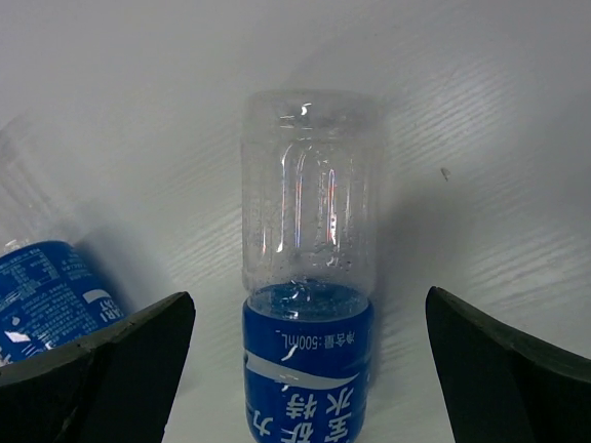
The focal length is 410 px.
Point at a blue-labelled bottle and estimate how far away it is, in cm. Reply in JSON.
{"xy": [311, 143], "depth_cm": 22.1}
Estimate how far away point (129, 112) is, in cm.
24.2
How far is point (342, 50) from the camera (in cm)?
21.0
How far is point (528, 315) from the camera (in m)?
0.209
